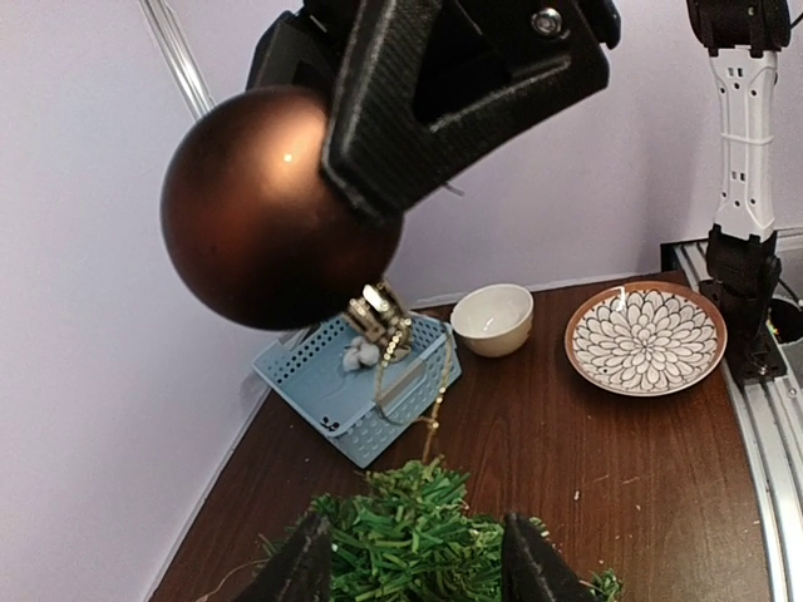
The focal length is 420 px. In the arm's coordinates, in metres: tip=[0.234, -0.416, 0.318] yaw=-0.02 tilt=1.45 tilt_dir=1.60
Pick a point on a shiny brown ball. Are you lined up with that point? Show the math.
Shiny brown ball: at (266, 243)
Spot straight below the gripper: (416, 532)
Gap right in the picture ≈ 0.006 m, after correcting for the viewing angle (in raw pixels, the point is left of the landing spot)
Gap up in the picture ≈ 0.005 m
Picture right, in the arm's axes = (cos(yaw), sin(yaw)) = (cos(-0.02), sin(-0.02)) = (1.000, -0.020)
Picture up, in the arm's axes = (-sin(yaw), cos(yaw)) = (0.020, 1.000)
Move = gap right × picture right + gap up × picture up = 0.006 × (1.000, -0.020) + 0.005 × (0.020, 1.000) = (0.006, 0.005) m
New position = tip + move = (0.234, -0.416) + (0.006, 0.005) = (0.240, -0.411) m
Length of the move = √(0.006² + 0.005²) = 0.008 m
Lined up (within 0.02 m)? 0.008 < 0.02, so yes
